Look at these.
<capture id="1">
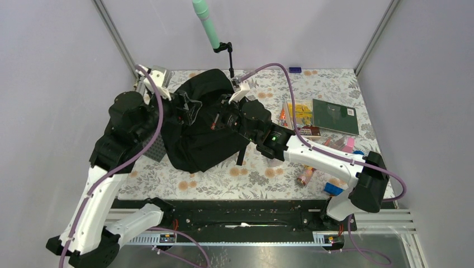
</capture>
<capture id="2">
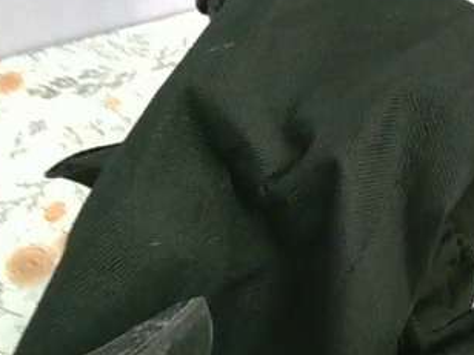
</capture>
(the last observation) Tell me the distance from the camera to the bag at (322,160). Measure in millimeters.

165 millimetres

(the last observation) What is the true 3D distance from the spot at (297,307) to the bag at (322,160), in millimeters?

40 millimetres

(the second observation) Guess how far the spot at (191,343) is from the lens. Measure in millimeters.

136 millimetres

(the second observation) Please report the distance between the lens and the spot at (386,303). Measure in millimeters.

164 millimetres

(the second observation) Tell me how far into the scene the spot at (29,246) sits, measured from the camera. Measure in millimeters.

614 millimetres

